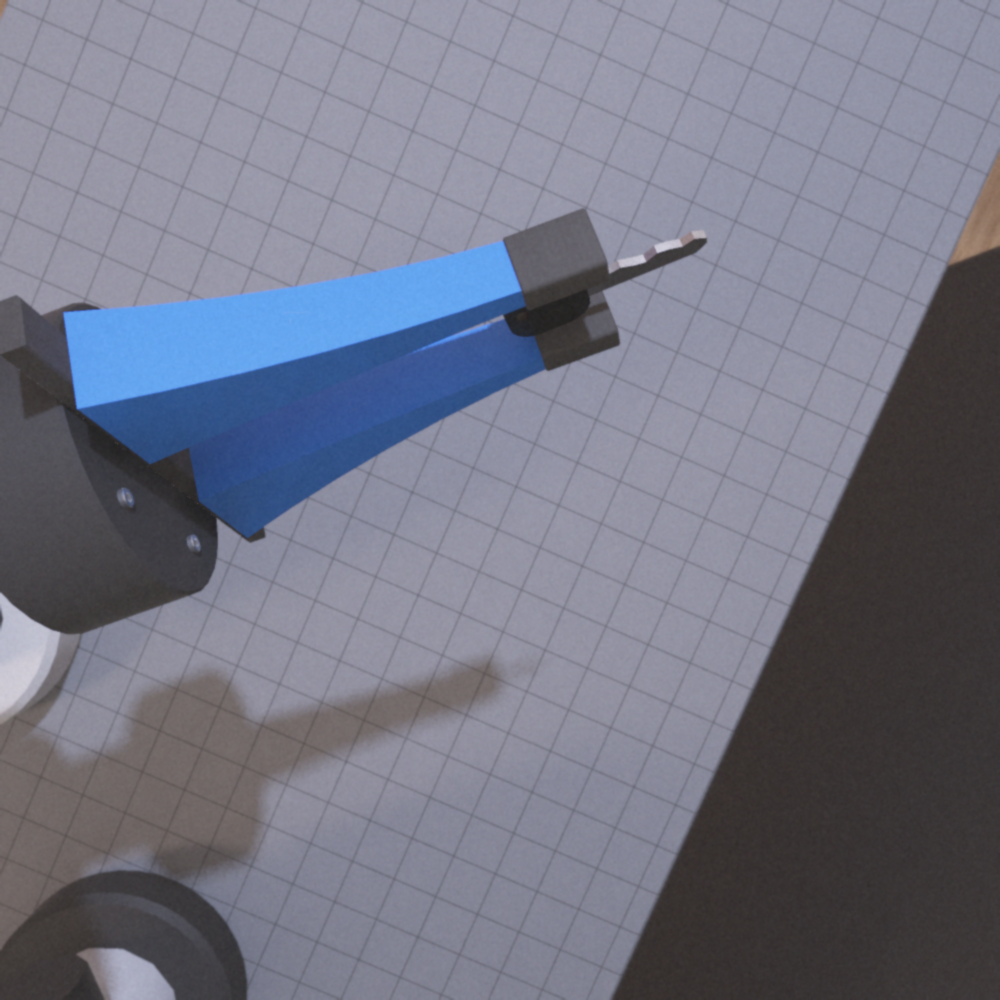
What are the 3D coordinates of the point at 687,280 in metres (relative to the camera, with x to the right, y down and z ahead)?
(0.098, -0.115, 0.528)

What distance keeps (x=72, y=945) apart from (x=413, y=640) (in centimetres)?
23.1

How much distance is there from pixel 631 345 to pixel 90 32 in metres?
0.323

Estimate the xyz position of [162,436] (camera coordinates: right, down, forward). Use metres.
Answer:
(-0.078, -0.015, 0.234)

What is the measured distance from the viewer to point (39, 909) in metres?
0.522

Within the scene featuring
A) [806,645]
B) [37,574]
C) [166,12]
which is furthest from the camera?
[806,645]

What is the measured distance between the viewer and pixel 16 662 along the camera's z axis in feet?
1.659

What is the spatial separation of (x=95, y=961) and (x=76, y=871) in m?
0.061

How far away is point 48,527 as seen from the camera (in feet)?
0.734

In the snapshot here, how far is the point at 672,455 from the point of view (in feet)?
1.750

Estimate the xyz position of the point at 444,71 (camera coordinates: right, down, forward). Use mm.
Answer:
(-29, -221, 522)

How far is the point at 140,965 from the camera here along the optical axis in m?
0.510

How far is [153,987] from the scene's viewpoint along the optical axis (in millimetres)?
504

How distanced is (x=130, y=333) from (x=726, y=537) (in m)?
0.376

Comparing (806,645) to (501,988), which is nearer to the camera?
(501,988)

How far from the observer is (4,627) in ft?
1.656

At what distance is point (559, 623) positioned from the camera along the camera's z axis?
0.539 m

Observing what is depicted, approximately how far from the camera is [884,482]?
3.502ft

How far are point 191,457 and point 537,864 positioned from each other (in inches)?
14.24

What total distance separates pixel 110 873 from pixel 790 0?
581mm

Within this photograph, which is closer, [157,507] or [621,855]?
[157,507]

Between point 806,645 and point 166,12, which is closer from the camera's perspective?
point 166,12

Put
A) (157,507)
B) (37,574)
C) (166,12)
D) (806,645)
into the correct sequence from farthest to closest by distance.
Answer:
(806,645)
(166,12)
(157,507)
(37,574)
